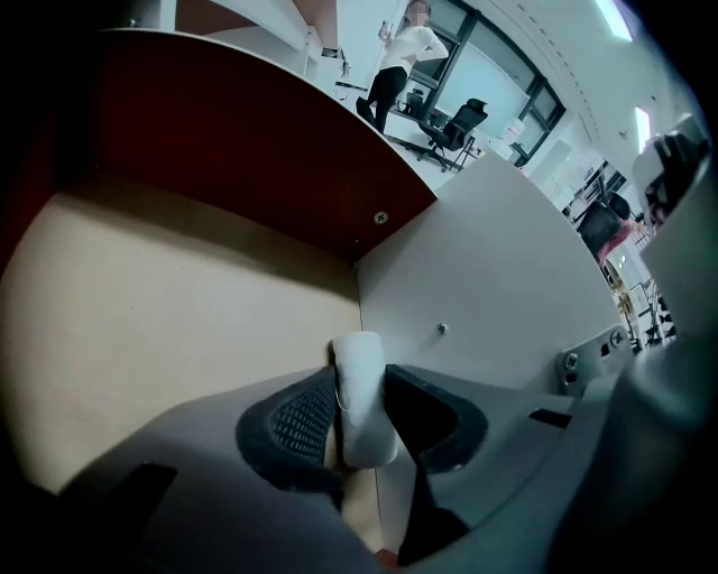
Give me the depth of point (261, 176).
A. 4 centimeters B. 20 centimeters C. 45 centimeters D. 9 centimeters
D
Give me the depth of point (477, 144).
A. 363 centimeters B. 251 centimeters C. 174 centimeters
C
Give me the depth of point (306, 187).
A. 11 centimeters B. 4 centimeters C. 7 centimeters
A
